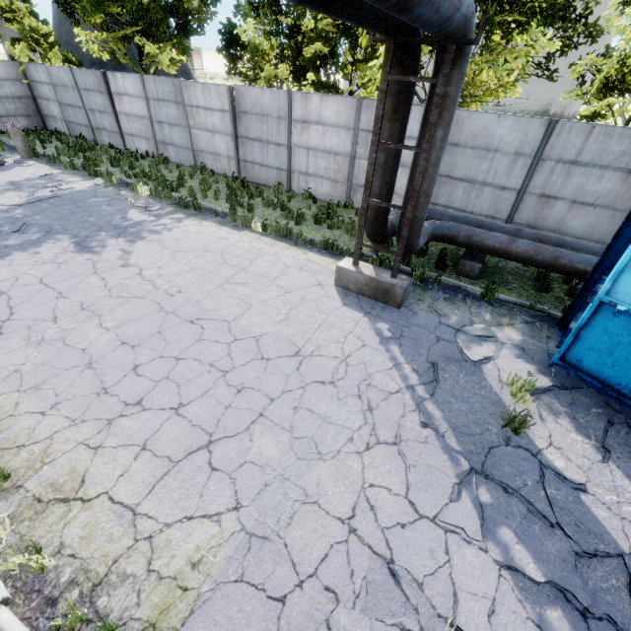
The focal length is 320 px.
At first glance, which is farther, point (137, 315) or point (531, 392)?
point (137, 315)

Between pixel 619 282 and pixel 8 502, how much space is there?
837cm

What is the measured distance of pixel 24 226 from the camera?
31.7ft

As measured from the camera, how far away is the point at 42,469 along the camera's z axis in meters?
4.04

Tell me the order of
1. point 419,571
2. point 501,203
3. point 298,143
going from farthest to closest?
point 298,143, point 501,203, point 419,571

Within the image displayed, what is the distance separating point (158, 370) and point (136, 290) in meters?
2.81

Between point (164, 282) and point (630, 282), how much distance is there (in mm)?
8704

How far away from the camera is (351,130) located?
11.4 meters

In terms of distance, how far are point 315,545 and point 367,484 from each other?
978 millimetres

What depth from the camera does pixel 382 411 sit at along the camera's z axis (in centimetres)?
509

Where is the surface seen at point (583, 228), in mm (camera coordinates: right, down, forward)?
(7914, -2580, 9328)

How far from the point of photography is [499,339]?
677 cm

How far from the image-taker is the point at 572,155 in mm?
8625

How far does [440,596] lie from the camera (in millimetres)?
3293

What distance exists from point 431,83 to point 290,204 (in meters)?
7.00

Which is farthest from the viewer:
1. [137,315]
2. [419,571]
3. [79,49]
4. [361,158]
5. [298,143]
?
[79,49]

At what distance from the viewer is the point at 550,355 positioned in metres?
6.46

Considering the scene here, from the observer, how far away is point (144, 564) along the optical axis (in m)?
3.35

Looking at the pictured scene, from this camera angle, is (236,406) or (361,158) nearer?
(236,406)

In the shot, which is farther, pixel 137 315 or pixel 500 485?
pixel 137 315

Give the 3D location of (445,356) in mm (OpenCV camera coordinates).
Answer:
(2562, 809, 6234)

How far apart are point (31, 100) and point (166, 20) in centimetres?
1189

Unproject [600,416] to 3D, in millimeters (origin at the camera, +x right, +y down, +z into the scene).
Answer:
(4693, 1662, 5188)
